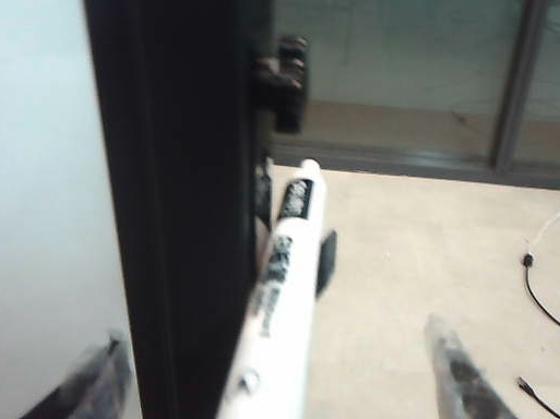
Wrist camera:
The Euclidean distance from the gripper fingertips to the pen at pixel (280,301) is 13mm.
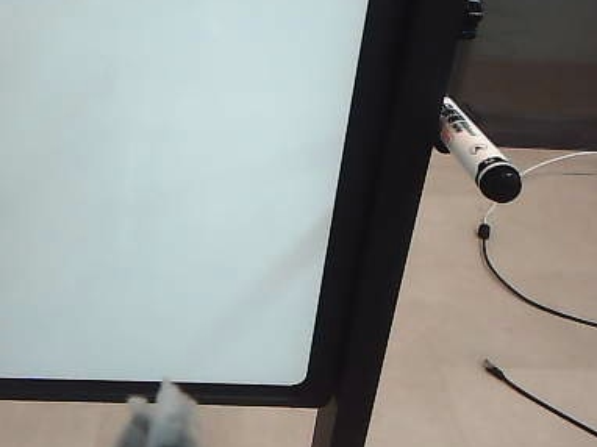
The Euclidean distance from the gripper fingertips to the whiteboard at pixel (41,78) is 232mm.
